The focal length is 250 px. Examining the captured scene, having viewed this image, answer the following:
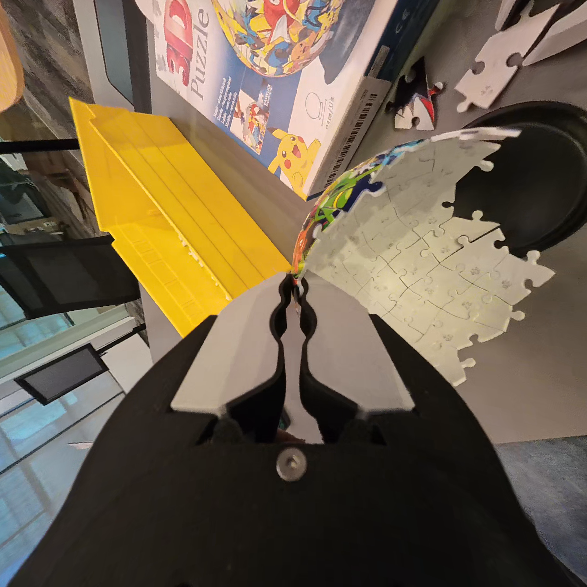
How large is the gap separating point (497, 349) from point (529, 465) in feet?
0.48

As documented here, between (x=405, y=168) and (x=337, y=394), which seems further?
(x=405, y=168)

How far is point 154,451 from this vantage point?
0.05 metres

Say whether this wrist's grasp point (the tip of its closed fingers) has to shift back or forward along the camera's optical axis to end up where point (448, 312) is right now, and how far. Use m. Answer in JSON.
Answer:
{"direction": "forward", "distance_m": 0.024}

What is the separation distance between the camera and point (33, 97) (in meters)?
2.60

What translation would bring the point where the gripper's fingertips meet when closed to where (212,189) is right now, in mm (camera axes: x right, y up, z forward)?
(-99, 116, 157)

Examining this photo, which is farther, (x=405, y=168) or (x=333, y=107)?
(x=333, y=107)

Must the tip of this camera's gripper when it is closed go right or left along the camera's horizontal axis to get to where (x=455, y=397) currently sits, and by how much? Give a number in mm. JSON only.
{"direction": "right", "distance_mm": 43}

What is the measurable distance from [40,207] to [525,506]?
6.42m

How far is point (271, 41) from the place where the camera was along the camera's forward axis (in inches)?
6.11

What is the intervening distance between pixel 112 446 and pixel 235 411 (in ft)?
0.09

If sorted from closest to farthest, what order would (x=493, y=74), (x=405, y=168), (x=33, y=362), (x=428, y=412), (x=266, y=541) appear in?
(x=266, y=541) → (x=428, y=412) → (x=405, y=168) → (x=493, y=74) → (x=33, y=362)

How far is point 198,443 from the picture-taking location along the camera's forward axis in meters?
0.06

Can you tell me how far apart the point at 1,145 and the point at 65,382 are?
3.932ft

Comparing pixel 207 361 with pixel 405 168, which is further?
pixel 405 168

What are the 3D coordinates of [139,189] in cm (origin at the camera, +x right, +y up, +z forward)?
(-24.3, 16.5, 39.0)

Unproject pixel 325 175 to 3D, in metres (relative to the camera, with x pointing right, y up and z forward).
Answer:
(0.024, 0.091, 0.190)

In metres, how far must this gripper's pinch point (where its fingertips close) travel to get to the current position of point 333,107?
0.11

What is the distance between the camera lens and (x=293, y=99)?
164mm

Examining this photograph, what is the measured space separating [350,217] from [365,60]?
0.08 m

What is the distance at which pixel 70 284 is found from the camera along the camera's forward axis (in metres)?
1.02

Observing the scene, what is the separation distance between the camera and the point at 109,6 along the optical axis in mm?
303

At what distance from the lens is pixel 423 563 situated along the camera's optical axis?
38 millimetres

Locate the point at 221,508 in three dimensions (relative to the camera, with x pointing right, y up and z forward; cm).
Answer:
(-1.3, -3.8, 4.3)

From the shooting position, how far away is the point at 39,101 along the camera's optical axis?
8.345 ft

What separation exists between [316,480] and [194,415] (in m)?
0.03

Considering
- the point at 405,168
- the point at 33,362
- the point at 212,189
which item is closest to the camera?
the point at 405,168
